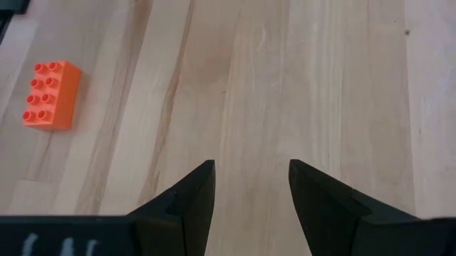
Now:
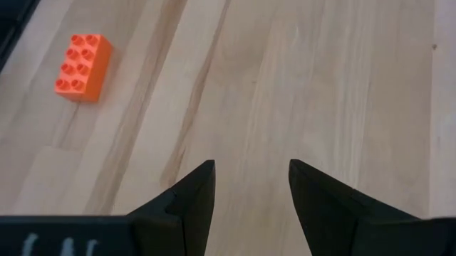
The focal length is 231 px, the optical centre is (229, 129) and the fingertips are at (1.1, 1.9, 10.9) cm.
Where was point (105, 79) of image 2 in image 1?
[76, 105]
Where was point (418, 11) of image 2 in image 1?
out of view
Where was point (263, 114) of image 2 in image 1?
[236, 123]
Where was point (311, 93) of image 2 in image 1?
[284, 95]
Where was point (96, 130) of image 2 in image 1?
[71, 158]
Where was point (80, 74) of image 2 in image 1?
[47, 104]
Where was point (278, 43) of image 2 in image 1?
[246, 46]
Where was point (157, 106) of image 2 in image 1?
[129, 127]
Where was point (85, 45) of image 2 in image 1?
[49, 73]
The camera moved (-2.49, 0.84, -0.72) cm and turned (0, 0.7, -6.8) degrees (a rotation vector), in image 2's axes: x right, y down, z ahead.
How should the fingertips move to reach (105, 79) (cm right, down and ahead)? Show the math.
Same point in image 1: (76, 105)
Lens distortion: small
Without the rotation = (76, 105) rotated by (0, -0.7, 6.8) degrees = (76, 87)
Disparity in x = 76 - 105 = -29 px
Pixels from centre = 76 - 229 = -153 px
Depth = (focal length · move right - pixels from centre · move ahead) / disparity = (231 · (-2.49) - (-153) · (-0.72)) / (-29) = (-575.19 - 110.16) / (-29) = -685.35 / (-29) = 23.6 cm
Right of the camera = (x - centre x) · depth / focal length = (105 - 229) · 23.6 / 231 = -12.7 cm
Down from the camera = (y - centre y) · depth / focal length = (79 - 129) · 23.6 / 231 = -5.1 cm
Offset = (right, down, depth) - fingertips = (-12.7, -5.1, 23.6) - (1.1, 1.9, 10.9) = (-13.8, -7.0, 12.7) cm
Between the fingers? no
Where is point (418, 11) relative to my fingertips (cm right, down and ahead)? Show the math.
Same point in image 1: out of view, so can't triangulate
Estimated depth ≈ 20.4 cm
Right of the camera ≈ 16.9 cm
Down from the camera ≈ -10.6 cm
Offset = (right, down, depth) - fingertips = (16.9, -10.6, 20.4) - (1.1, 1.9, 10.9) = (15.8, -12.5, 9.5) cm
Between the fingers? no
